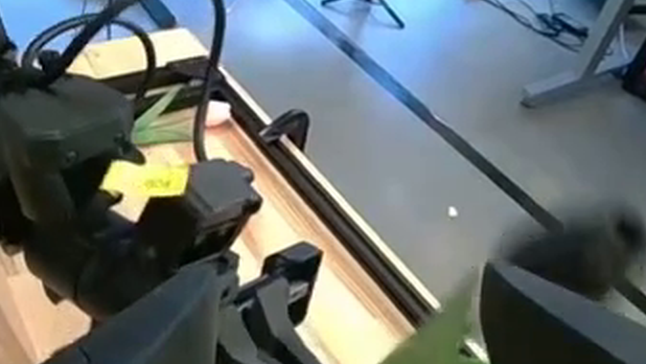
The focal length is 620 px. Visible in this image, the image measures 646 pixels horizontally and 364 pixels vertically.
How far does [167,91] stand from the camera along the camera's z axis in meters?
0.805

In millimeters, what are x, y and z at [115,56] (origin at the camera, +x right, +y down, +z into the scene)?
(-289, -175, 854)

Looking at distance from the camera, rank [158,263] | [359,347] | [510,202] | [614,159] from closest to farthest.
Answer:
1. [158,263]
2. [359,347]
3. [510,202]
4. [614,159]

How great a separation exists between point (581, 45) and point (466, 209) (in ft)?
4.976

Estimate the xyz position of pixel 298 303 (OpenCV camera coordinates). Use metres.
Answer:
(-0.016, 0.075, 0.386)

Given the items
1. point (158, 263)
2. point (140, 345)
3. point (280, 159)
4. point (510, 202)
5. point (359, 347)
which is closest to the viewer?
point (140, 345)

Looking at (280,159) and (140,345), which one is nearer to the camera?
(140,345)

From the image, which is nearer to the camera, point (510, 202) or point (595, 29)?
point (510, 202)

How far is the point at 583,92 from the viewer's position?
278.0cm

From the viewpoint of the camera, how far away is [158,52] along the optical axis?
2.866ft

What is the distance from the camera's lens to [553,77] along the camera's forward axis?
2741 millimetres

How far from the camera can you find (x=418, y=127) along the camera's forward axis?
2.358 metres

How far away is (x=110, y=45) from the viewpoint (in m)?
0.875

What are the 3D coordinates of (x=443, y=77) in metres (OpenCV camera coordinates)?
(0.508, -0.443, 2.663)

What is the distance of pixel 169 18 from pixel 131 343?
2.710 metres

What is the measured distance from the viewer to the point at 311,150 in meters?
2.149

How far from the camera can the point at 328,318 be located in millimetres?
603

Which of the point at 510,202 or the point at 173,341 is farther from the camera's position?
the point at 510,202

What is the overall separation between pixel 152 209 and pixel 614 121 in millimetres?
2701

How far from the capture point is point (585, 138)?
2512mm

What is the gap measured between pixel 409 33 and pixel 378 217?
124.3 centimetres

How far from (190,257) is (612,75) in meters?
2.959

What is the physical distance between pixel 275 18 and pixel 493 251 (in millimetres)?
1472
